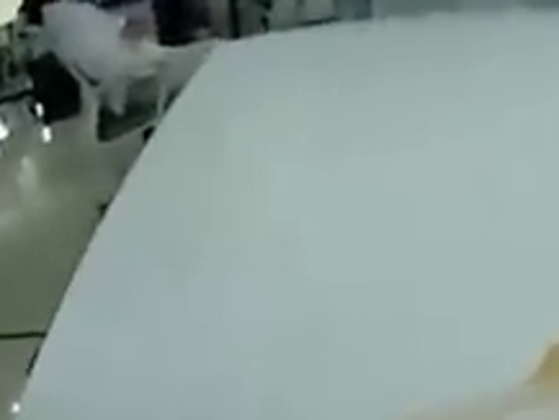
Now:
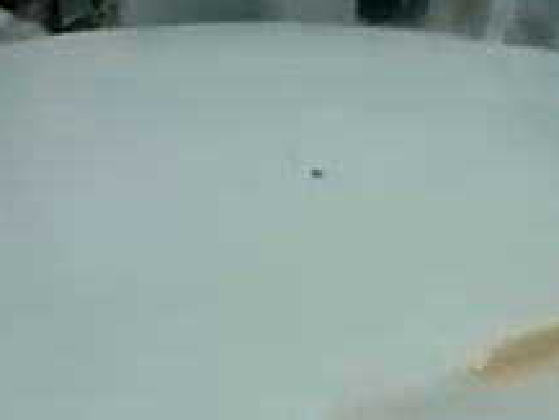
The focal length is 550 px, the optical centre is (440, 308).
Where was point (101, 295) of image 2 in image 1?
out of view
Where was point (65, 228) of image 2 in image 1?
[481, 152]
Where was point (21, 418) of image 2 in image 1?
[549, 280]
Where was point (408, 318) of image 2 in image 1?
out of view
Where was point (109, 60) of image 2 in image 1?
[391, 41]
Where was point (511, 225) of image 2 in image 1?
out of view
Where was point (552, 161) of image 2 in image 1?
out of view
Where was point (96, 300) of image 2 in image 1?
out of view
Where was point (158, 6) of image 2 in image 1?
out of view
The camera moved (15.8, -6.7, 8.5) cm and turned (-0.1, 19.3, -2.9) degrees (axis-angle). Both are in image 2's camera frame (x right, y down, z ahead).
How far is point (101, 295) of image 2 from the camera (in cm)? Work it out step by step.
Match in image 1: out of view, so can't triangulate
Depth by eye: about 27.3 cm
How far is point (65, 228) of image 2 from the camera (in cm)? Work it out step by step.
Match in image 1: (481, 152)
Lens distortion: too large to triangulate
Depth by eye: about 31.1 cm
